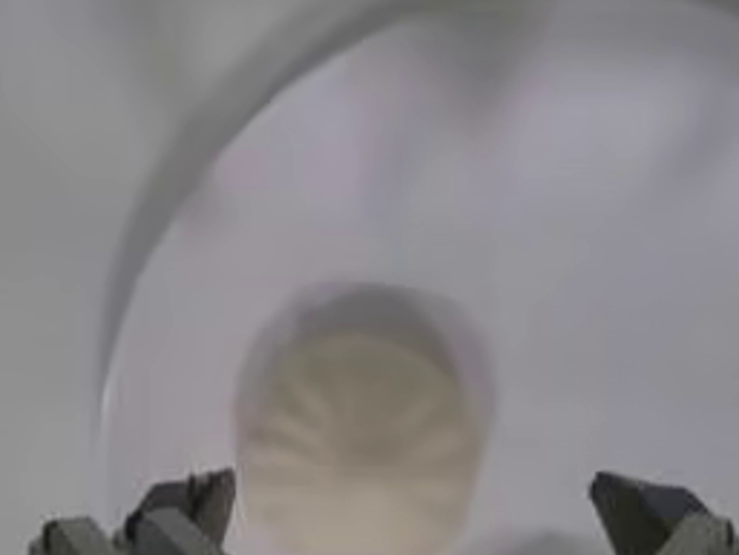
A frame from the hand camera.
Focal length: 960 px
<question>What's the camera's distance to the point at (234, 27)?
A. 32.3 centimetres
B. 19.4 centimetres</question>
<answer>A</answer>
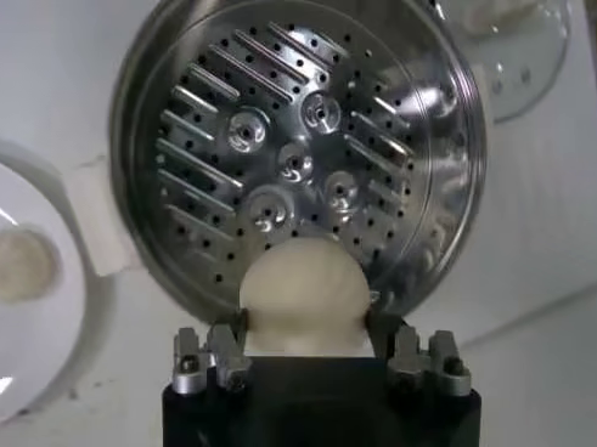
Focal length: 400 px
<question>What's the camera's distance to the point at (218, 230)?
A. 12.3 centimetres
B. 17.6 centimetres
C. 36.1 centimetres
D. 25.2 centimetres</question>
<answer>C</answer>
